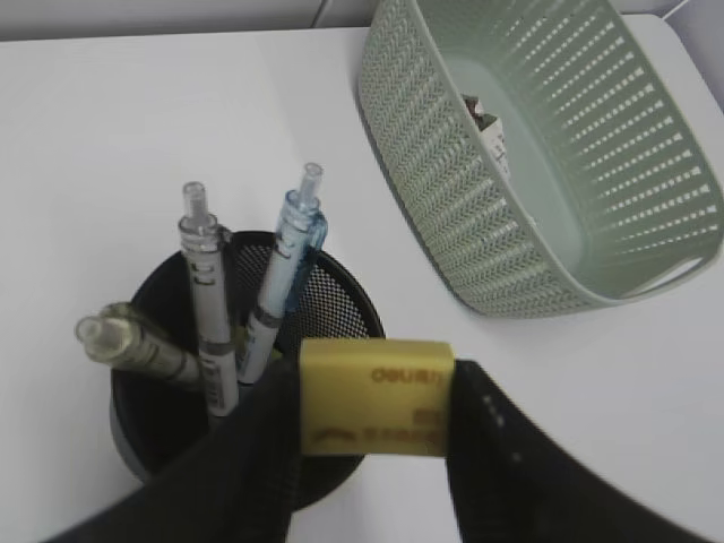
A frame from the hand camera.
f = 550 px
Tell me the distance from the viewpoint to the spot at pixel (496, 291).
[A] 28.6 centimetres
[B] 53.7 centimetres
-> [A]
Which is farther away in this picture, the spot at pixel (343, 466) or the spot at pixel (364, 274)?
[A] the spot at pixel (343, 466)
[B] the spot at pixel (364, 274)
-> [B]
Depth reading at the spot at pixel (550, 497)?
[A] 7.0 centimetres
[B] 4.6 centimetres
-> [A]
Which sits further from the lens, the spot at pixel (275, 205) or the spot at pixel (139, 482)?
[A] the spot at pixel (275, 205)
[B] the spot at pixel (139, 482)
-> [A]
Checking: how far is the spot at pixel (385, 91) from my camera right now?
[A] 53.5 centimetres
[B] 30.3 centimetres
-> [B]
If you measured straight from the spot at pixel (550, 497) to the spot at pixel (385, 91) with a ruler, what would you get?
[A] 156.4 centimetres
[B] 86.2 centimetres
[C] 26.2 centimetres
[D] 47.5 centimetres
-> [C]
